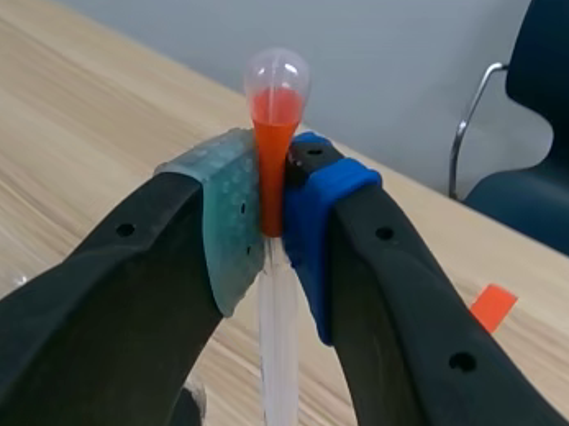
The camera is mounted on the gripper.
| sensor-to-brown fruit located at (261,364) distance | Brown fruit not visible. |
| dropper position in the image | (276,105) |
